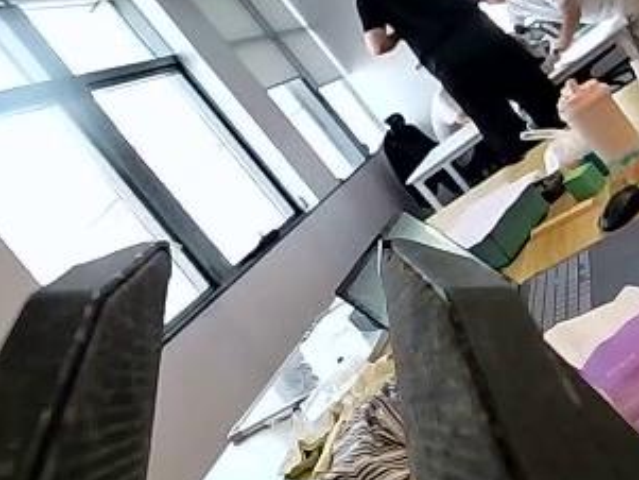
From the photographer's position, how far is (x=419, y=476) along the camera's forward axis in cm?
8.2

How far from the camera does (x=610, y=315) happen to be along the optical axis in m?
0.659

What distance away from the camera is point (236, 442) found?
1.428 meters

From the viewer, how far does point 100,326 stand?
69 mm

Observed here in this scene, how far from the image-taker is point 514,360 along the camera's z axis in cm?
6.8

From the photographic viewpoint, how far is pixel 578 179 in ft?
3.969

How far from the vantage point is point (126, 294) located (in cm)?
7.6

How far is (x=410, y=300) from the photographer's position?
8.8 cm

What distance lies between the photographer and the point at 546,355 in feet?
0.226
